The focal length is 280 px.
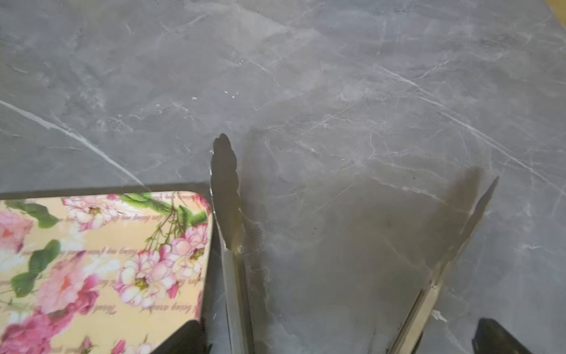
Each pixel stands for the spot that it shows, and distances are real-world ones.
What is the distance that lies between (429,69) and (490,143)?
86mm

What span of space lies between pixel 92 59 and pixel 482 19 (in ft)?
1.36

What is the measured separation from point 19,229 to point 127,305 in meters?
0.12

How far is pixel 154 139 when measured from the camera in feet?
0.90

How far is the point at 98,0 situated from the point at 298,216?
1.241ft

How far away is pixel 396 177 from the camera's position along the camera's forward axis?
0.20 metres

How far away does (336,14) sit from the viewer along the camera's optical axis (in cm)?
29.7

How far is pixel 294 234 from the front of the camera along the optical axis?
0.673 feet

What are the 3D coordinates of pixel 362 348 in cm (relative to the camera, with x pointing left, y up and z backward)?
(-4.9, -9.8, -16.4)

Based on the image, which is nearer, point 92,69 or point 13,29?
point 92,69

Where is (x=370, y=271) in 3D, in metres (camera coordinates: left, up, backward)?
(-0.060, -0.060, -0.181)

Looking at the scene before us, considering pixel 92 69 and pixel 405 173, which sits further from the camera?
pixel 92 69

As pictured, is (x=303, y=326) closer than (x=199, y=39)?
Yes

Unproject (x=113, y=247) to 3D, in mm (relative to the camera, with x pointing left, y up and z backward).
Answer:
(123, -49, -235)

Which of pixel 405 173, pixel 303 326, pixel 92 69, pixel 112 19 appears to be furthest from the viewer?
pixel 112 19

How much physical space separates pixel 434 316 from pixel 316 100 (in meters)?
0.18

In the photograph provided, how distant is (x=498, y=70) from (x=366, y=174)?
0.16 metres

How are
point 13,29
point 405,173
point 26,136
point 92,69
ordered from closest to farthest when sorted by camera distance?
point 405,173, point 26,136, point 92,69, point 13,29

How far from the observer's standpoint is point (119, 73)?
0.33 metres

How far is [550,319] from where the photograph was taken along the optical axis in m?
0.14

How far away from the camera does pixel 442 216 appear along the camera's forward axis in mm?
182

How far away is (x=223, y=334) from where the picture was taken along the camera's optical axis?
0.627 feet

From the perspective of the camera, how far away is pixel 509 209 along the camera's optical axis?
0.17 meters
